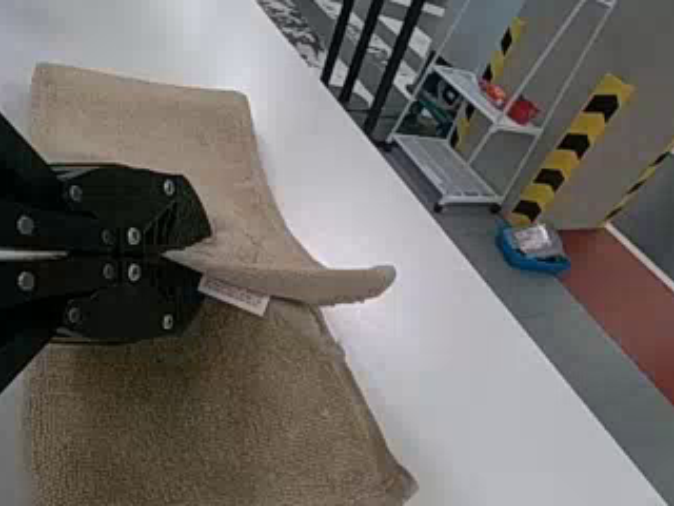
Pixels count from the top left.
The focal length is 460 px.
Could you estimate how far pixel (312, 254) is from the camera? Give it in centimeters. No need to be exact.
The depth is 37 centimeters.
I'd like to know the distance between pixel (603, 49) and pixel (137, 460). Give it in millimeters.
It comes to 2183 millimeters.
